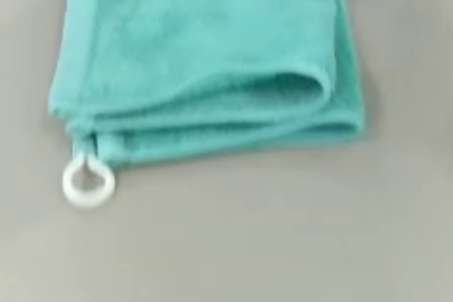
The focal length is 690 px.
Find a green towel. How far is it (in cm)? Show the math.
Position in the image: (182, 60)
Endpoints: (60, 54), (349, 24)
Size in the image = √((349 − 60)² + (54 − 24)²) = 291 px
Physical size ≈ 17.8 cm
Depth = focal length × physical size / size in the image = 690 × 17.8 / 291 = 42.2 cm
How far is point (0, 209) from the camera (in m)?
0.380
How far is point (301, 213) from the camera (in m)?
0.378
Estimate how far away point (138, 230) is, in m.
0.373
